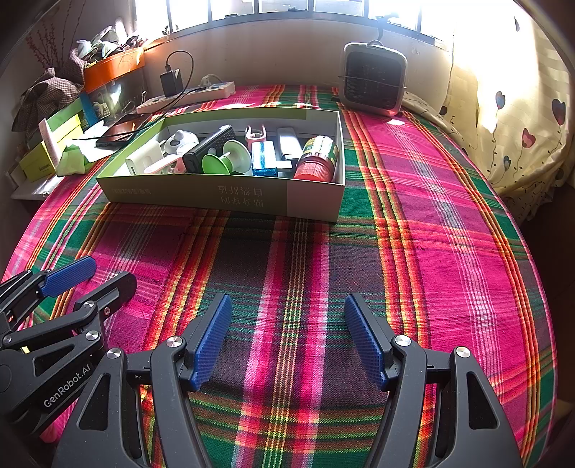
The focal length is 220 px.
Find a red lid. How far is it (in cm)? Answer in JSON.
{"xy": [314, 171], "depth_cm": 15.5}
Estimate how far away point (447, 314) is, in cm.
11.3
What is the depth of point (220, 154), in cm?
21.3
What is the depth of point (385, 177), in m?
0.20
